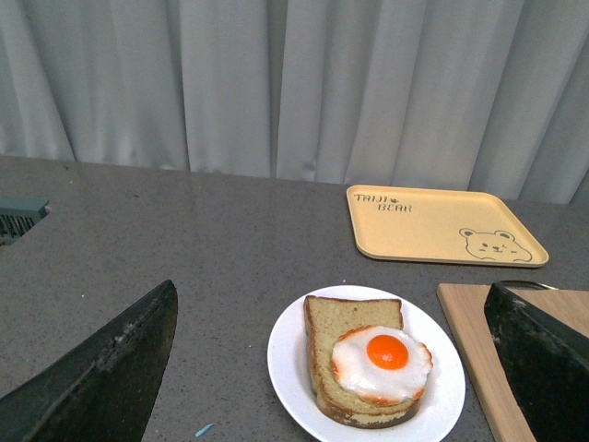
Which is the more faraway one, the point at (28,199) or the point at (84,174)? the point at (84,174)
What depth would a depth sensor at the camera report for the point at (570,105) (inches)? 26.5 inches
Report the depth value at the point at (54,239). Use inches. 22.2 inches
Is the point at (175,411) less than 5.6 inches from the camera? (Y/N) N
